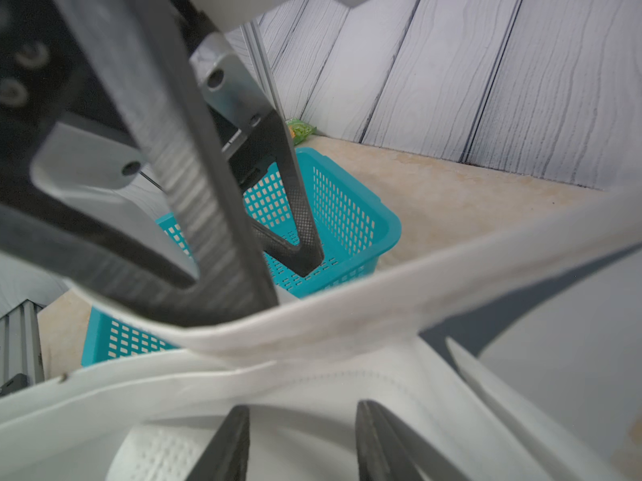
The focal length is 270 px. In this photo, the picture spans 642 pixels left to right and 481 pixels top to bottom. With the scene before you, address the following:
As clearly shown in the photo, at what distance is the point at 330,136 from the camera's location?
73.1 centimetres

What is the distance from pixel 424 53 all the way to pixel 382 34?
101 millimetres

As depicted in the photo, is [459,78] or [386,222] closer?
[386,222]

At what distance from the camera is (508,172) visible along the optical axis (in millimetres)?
484

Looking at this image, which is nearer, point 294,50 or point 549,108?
point 549,108

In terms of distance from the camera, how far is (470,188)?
480 mm

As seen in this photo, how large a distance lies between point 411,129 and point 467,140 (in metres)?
0.113

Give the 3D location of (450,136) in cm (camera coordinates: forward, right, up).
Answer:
(53.3, 23.6, 17.9)

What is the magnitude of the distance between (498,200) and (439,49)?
27.0 cm

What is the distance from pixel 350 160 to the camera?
60.2 centimetres

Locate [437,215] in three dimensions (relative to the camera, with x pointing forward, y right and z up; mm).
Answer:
(450, 184, 36)

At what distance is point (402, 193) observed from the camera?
50.1cm

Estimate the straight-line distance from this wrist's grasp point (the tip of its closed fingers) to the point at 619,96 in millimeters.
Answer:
515

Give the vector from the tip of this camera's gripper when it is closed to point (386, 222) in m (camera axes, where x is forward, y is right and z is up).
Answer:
(0.237, 0.084, 0.074)

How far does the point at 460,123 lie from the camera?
0.516m

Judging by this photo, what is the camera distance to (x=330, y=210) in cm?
43.4

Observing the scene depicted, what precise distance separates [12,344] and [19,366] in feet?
0.212

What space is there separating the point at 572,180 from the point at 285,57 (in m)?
0.685

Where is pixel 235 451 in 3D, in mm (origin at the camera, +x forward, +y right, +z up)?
(69, -24, -54)

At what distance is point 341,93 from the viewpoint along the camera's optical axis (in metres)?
0.680

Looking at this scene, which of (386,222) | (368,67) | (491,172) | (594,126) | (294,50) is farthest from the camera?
(294,50)

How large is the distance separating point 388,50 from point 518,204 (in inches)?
14.59

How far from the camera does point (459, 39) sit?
0.477 m

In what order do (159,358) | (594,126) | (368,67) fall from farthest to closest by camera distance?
(368,67) > (594,126) > (159,358)

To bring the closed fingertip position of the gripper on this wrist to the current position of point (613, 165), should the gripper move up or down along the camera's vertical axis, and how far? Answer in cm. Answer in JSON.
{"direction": "up", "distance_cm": 14.4}

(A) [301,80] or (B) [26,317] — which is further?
(A) [301,80]

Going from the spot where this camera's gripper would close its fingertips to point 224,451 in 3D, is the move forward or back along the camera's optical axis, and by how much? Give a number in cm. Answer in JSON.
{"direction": "back", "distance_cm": 2.6}
